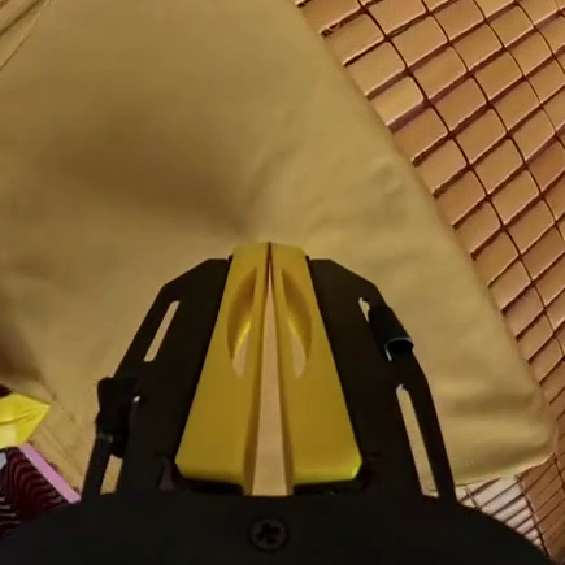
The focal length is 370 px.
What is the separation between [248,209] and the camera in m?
0.212

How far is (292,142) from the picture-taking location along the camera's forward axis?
206 mm

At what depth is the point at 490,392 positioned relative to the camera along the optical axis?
0.780ft

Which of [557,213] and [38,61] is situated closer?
[38,61]

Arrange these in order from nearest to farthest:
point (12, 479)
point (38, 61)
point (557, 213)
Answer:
1. point (38, 61)
2. point (557, 213)
3. point (12, 479)

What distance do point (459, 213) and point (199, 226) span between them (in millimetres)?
170

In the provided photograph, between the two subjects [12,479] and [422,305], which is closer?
[422,305]

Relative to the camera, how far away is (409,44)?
199 mm

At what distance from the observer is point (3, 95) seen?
18.3 cm

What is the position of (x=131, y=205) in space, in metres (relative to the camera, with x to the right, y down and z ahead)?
(-0.092, -0.046, 0.207)

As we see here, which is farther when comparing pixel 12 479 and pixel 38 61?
pixel 12 479

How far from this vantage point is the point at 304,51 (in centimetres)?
19.4

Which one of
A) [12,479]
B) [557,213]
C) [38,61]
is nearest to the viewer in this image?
[38,61]

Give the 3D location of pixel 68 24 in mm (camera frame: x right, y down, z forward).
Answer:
(-141, -166, 176)

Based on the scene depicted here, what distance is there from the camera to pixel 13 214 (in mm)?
203

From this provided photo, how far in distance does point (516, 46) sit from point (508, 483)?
36.5 centimetres

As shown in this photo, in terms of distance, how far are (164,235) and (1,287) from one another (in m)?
0.131

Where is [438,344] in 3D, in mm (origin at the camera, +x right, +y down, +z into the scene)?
(105, 43, 234)

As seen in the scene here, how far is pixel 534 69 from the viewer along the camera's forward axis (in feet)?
0.671

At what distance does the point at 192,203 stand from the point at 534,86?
25.9 cm

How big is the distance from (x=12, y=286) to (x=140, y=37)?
0.188 meters

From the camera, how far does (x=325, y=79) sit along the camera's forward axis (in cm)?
19.9

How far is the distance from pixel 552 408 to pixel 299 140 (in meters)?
0.307
